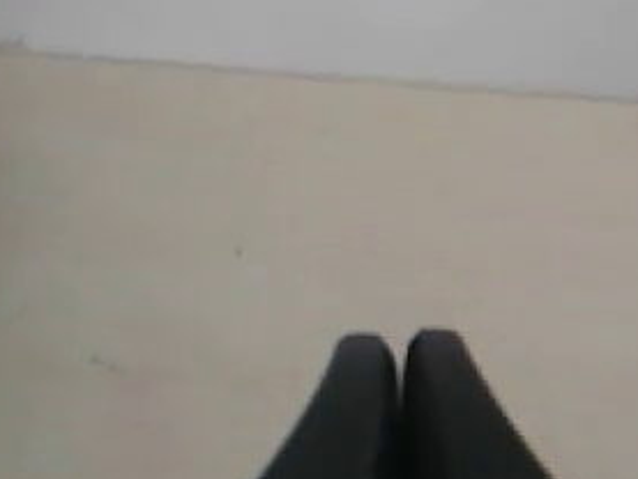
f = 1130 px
From the look of it, pixel (316, 166) is 28 inches from the camera.
Relative to the camera, pixel (413, 199) sits at a depth of 28 inches.
Of pixel (321, 420) and pixel (519, 77), the one farther from the camera is pixel (519, 77).
The image puts pixel (629, 201) at a depth of 28 inches.
The direct distance between pixel (413, 199) and pixel (629, 201) works out to 5 inches.
The distance from pixel (321, 420) to pixel (519, 77) is 27 inches.
